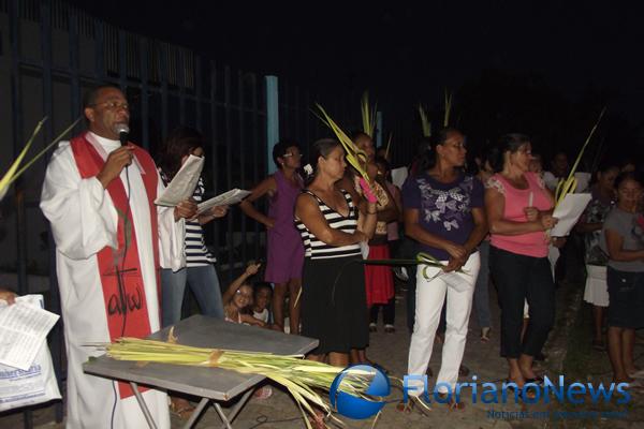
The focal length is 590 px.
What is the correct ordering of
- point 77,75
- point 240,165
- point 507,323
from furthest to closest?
1. point 240,165
2. point 507,323
3. point 77,75

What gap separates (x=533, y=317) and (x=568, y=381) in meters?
1.03

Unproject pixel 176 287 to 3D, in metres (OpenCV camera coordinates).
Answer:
(-1.06, 0.54, 4.29)

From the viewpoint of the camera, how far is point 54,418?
4.26 m

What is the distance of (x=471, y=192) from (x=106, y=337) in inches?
106

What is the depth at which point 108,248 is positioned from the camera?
329cm

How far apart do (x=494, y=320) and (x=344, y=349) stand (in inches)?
154

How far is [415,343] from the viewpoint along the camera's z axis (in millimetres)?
4391

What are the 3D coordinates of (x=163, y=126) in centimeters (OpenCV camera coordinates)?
(-127, -71, 471)

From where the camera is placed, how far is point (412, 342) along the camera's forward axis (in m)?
4.43

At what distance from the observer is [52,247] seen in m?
3.88

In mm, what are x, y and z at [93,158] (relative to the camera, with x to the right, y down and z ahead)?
(-1273, -315, 3275)

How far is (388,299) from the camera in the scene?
19.5ft

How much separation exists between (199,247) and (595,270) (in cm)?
383

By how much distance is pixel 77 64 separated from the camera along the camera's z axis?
4012 millimetres

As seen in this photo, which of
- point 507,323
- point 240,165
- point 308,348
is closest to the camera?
point 308,348

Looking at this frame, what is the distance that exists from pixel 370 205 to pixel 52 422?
2757 millimetres

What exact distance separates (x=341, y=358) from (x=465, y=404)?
3.73 ft

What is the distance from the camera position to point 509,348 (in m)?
4.75

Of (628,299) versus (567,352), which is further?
(567,352)

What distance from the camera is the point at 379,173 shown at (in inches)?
217

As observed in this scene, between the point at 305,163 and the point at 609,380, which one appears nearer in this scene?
the point at 609,380

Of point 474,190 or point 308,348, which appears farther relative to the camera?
point 474,190
